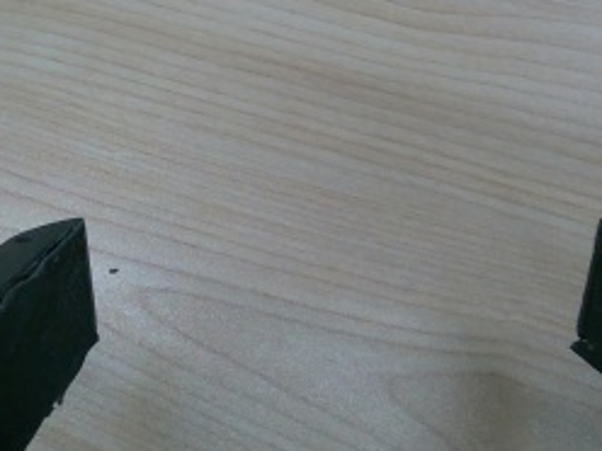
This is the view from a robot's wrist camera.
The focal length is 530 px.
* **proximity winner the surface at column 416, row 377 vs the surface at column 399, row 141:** The surface at column 416, row 377.
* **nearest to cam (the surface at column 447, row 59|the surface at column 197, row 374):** The surface at column 197, row 374.
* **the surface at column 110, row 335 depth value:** 11.6 centimeters.
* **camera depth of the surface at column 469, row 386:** 11.4 centimeters.
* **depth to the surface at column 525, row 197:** 13.6 centimeters.
